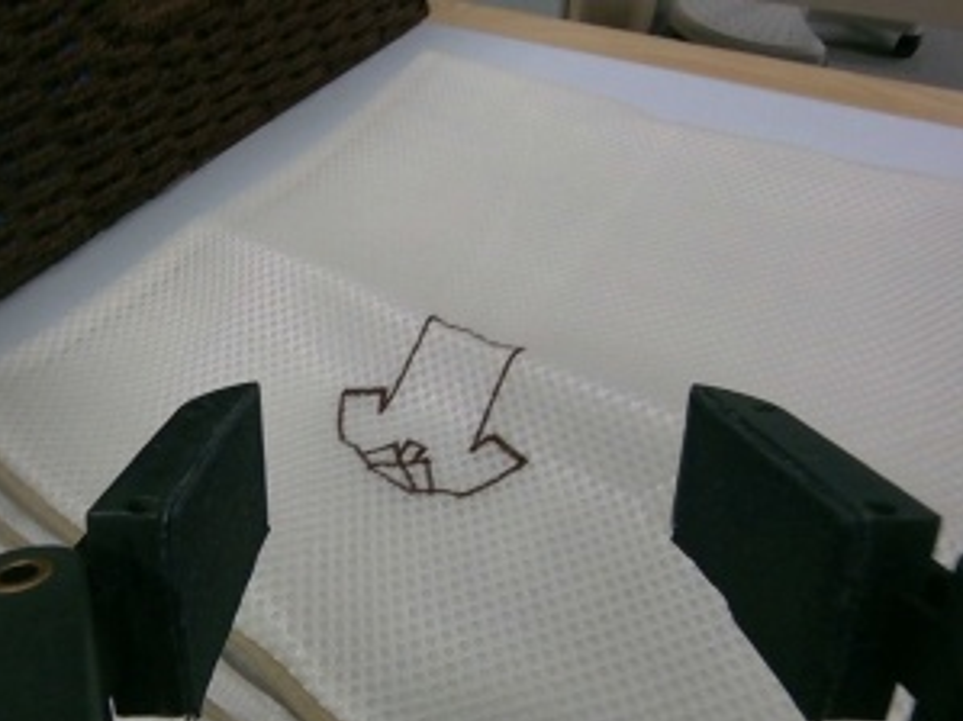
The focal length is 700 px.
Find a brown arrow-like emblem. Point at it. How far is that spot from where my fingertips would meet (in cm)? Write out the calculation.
Where the fingertips would meet: at (466, 426), depth ≈ 11.2 cm
Brown arrow-like emblem: at (429, 426), depth ≈ 21.4 cm
Forward = object depth - fingertip depth = 21.4 - 11.2 = 10.2 cm
Right of the fingertips ≈ -0.3 cm
Down from the fingertips ≈ 0.6 cm
Distance = sqrt(forward^2 + right^2 + down^2) = sqrt(10.2^2 + (-0.3)^2 + 0.6^2) = 10.2 cm
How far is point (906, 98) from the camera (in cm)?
36.4
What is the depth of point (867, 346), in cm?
22.9
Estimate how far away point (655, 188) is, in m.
0.295
